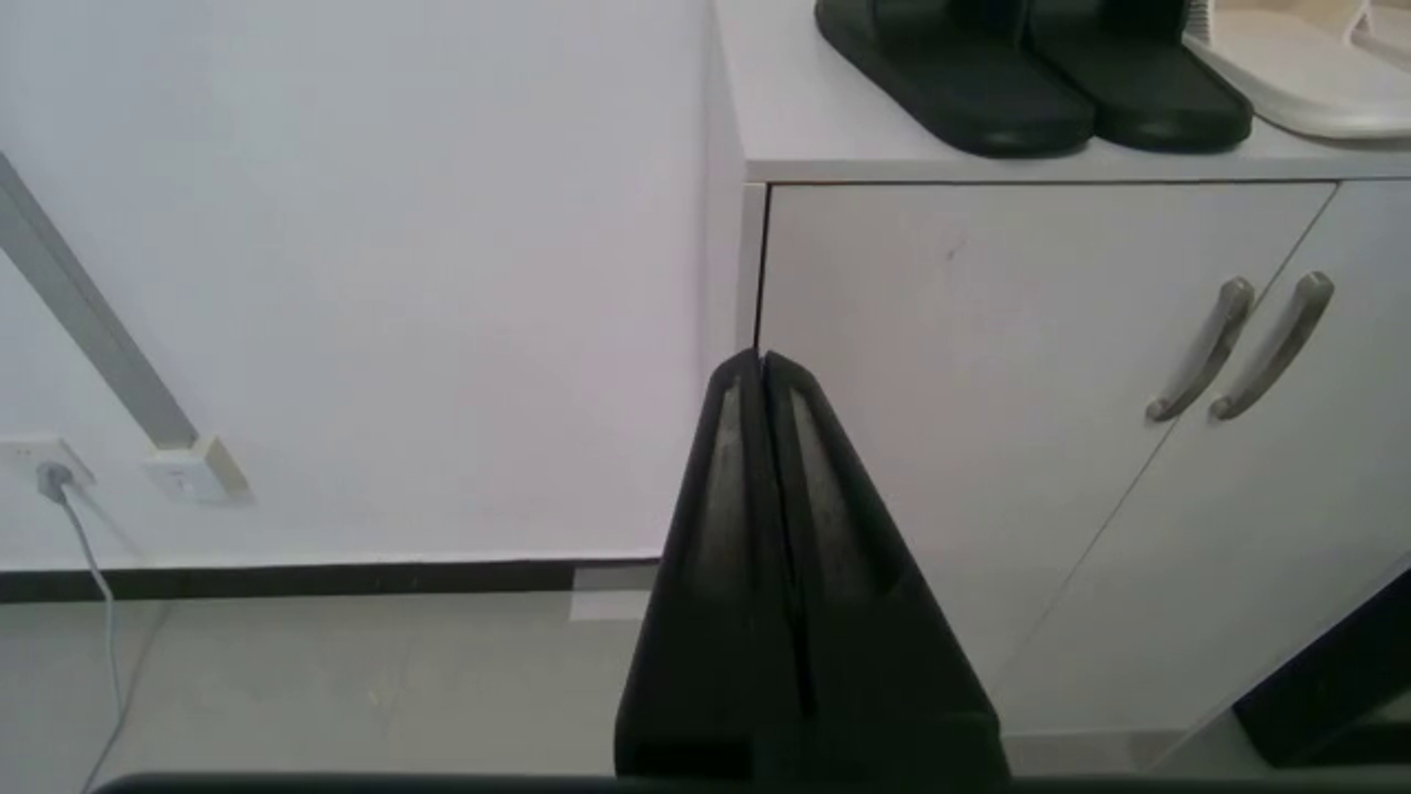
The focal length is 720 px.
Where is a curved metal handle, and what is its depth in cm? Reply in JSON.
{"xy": [1315, 285], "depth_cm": 30.5}
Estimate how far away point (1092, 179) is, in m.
0.270
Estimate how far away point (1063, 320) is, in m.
0.317
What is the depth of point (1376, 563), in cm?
49.7
